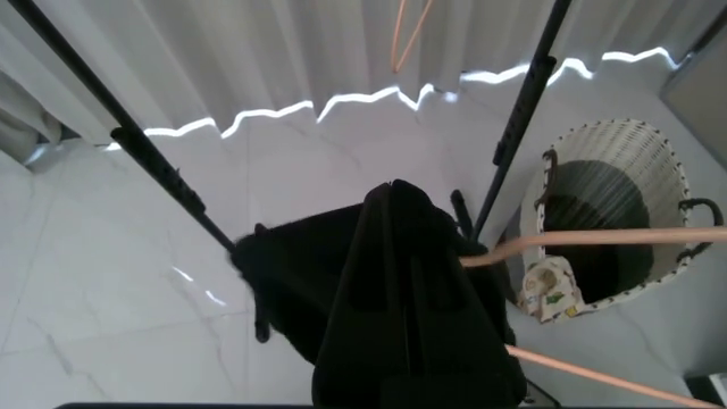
distance camera to the spot at (273, 191) (feet)	5
distance camera to the spot at (257, 76) (feet)	5
distance camera to the spot at (176, 332) (feet)	4
distance camera to the spot at (167, 266) (feet)	4
